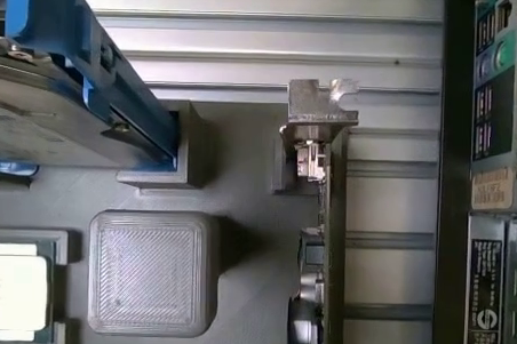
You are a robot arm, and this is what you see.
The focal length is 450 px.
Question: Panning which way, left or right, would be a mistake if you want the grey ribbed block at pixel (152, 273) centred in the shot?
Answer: right

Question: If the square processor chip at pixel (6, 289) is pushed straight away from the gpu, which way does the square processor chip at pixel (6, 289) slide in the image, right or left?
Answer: left

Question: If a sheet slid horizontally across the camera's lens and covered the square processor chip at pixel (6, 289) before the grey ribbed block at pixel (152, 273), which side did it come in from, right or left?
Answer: left

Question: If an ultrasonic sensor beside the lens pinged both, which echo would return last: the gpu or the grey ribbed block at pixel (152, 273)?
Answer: the gpu

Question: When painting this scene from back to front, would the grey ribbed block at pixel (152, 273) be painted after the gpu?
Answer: yes

